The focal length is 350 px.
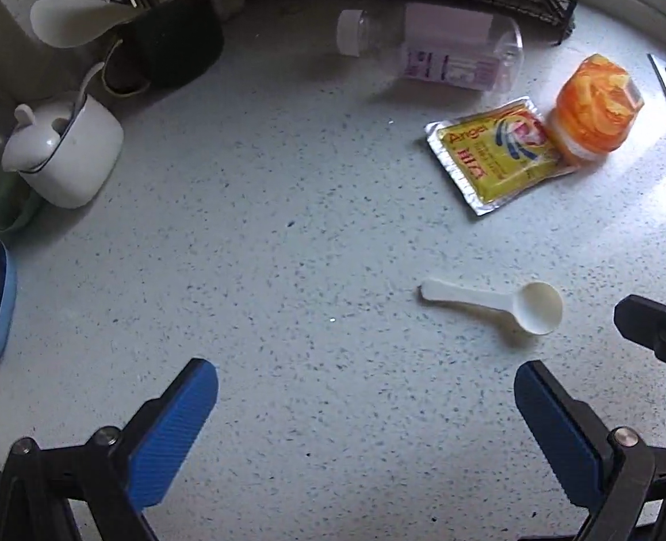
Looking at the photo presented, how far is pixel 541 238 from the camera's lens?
18.7 cm

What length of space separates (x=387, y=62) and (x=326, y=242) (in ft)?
0.530

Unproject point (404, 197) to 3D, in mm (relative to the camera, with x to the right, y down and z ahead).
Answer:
(43, -44, 204)

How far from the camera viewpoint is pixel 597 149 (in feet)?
0.610

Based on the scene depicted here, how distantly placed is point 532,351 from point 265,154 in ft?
0.689

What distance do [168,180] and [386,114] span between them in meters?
0.165

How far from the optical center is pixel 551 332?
0.559 feet

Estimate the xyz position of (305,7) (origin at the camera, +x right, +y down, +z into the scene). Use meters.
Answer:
(-0.034, -0.263, 0.277)

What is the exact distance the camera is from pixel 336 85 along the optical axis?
23.8cm

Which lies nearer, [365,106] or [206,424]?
[206,424]

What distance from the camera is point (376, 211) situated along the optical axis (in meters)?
0.204

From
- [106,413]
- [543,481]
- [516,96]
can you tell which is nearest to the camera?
[543,481]

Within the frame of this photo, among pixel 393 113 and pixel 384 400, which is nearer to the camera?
pixel 384 400

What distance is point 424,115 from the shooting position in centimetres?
22.2

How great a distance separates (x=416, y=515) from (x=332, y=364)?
10.0cm

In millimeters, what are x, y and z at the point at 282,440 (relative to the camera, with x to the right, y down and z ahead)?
(-29, 93, 173)

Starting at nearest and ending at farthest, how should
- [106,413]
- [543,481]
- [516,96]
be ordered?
[543,481] → [106,413] → [516,96]

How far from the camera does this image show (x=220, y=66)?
0.858ft

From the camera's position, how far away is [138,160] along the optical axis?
242 millimetres

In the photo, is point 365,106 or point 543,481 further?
point 365,106

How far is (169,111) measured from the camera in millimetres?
253

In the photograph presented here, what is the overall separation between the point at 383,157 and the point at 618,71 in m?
0.192

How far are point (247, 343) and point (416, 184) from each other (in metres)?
0.139
